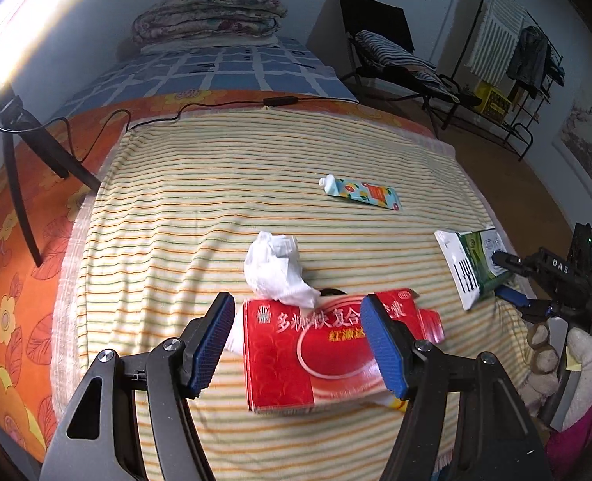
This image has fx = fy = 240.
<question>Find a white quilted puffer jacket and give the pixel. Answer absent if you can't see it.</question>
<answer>absent</answer>
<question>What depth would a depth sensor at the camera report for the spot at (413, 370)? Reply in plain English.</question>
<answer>I'd estimate 6.6 centimetres.</answer>
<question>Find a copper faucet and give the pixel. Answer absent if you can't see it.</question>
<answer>absent</answer>
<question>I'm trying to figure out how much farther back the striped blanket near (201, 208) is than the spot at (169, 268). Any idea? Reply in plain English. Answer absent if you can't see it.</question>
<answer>It's 4.2 centimetres deeper.</answer>
